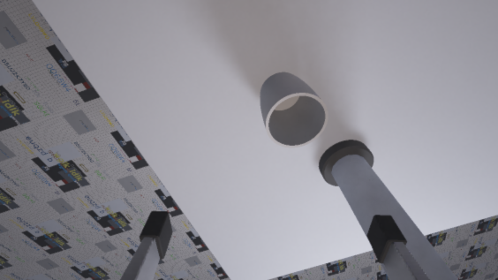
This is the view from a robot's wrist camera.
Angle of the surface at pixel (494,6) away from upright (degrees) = 90
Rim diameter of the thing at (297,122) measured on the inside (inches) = 2.6
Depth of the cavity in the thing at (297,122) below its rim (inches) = 3.1
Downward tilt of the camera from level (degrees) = 54
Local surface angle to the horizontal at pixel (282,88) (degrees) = 89
